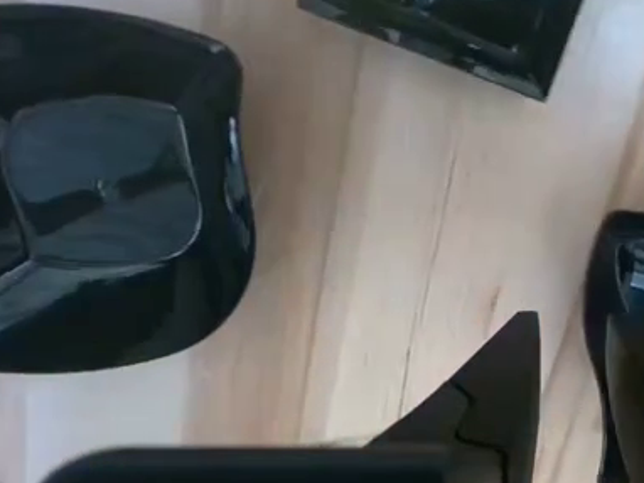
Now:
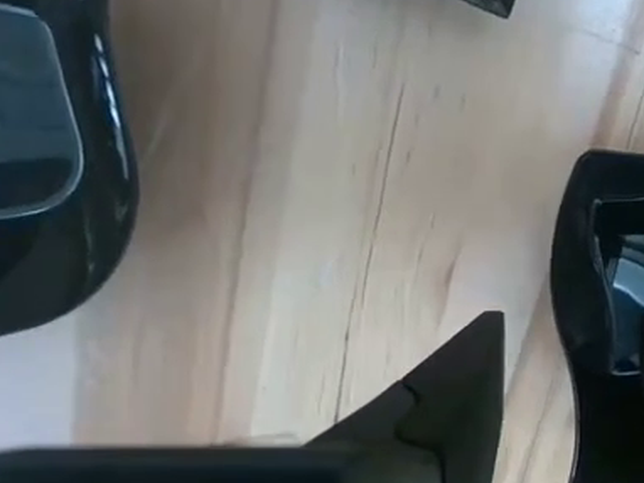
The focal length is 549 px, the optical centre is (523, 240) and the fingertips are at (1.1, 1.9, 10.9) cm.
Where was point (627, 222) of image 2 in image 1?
out of view
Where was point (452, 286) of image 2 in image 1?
[495, 313]
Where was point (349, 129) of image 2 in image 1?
[412, 188]
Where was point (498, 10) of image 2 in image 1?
[536, 96]
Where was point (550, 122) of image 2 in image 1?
[576, 179]
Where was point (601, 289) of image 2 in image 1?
[622, 314]
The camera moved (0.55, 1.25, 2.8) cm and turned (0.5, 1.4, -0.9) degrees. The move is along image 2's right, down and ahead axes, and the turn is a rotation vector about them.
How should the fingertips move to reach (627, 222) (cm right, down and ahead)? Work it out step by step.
Match in image 1: out of view, so can't triangulate
Estimated depth ≈ 14.0 cm
Right of the camera = (x - centre x) * depth / focal length = (627 - 523) * 14.0 / 549 = 2.7 cm
Down from the camera = (y - centre y) * depth / focal length = (222 - 240) * 14.0 / 549 = -0.5 cm
From the fingertips = (right, down, depth) - fingertips = (2.7, -0.5, 14.0) - (1.1, 1.9, 10.9) = (1.6, -2.4, 3.1) cm
Between the fingers? no
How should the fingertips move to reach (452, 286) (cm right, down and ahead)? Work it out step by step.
Match in image 1: (495, 313)
Lens distortion: small
With the camera's turn undone = (495, 313) rotated by (-0.5, -1.4, 0.9) degrees = (480, 317)
Parallax in y = 317 - 286 = 31 px
Pixels from centre = 317 - 240 = 77 px
Depth = (focal length * move down - pixels from centre * move ahead) / parallax = (549 * 1.25 - 77 * 2.8) / 31 = (686.25 - 215.6) / 31 = 470.65 / 31 = 15.2 cm
Right of the camera = (x - centre x) * depth / focal length = (452 - 523) * 15.2 / 549 = -2.0 cm
Down from the camera = (y - centre y) * depth / focal length = (286 - 240) * 15.2 / 549 = 1.3 cm
From the fingertips = (right, down, depth) - fingertips = (-2.0, 1.3, 15.2) - (1.1, 1.9, 10.9) = (-3.1, -0.6, 4.3) cm
Between the fingers? no
